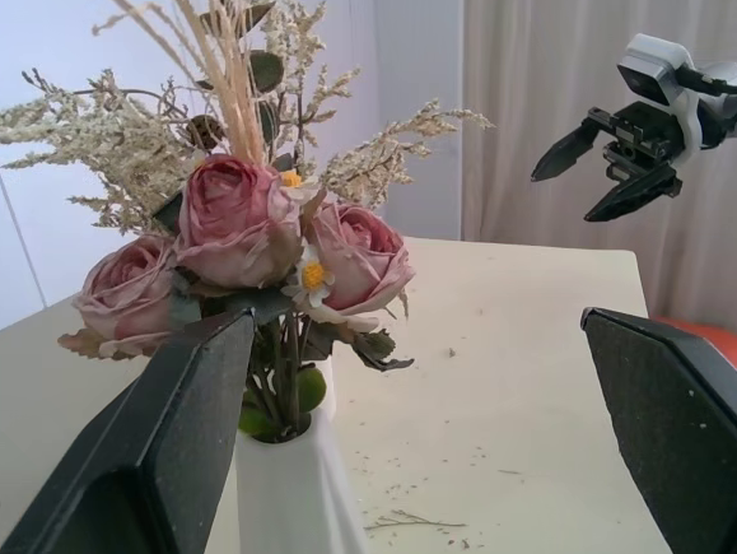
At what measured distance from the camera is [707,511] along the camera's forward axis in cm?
6.7

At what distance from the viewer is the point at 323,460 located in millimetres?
224

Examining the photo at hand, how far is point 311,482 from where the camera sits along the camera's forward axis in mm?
220

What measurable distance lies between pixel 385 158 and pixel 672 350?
0.451 ft

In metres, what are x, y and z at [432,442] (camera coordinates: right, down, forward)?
(0.053, 0.138, 0.413)

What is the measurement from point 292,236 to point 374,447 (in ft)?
1.013

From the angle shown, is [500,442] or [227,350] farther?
[500,442]

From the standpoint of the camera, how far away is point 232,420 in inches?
3.53

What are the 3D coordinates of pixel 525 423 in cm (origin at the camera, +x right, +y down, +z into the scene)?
(13.4, 12.6, 42.6)

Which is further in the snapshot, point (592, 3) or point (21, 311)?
point (592, 3)

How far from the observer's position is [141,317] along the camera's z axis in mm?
148

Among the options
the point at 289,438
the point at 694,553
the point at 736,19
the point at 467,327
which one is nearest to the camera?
the point at 694,553

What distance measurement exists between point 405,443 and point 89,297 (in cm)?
31.6

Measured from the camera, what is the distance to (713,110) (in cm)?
40.8

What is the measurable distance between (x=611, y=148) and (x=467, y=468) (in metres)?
0.302

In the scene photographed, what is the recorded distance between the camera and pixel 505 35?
4.585ft

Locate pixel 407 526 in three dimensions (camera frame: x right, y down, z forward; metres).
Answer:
(0.027, 0.172, 0.337)

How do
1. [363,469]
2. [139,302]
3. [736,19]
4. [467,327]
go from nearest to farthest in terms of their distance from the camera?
[139,302]
[363,469]
[467,327]
[736,19]

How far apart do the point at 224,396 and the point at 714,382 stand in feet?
0.244

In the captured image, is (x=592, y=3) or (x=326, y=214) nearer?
(x=326, y=214)

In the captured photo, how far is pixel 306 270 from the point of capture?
0.152 m

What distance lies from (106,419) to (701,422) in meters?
0.080

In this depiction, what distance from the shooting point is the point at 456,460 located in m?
0.392
